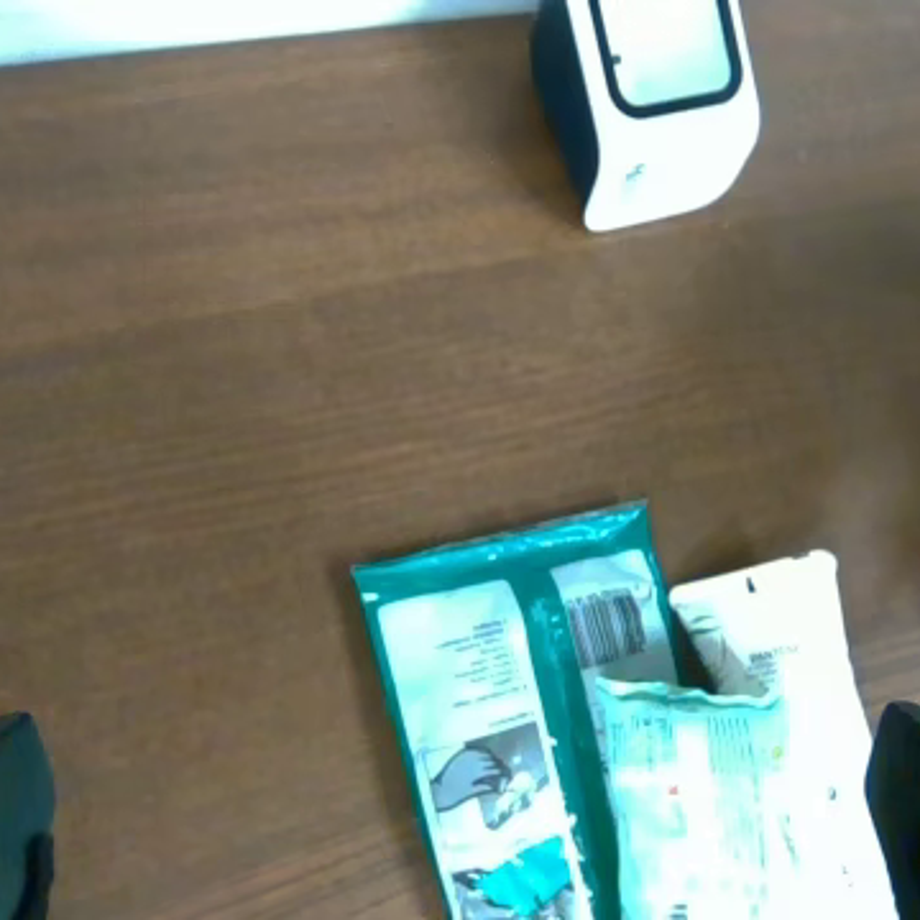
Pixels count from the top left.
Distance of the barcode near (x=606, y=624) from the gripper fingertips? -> 0.290 metres
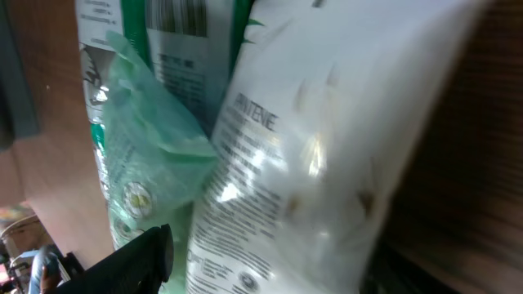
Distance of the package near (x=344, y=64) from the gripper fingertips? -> 0.068 metres
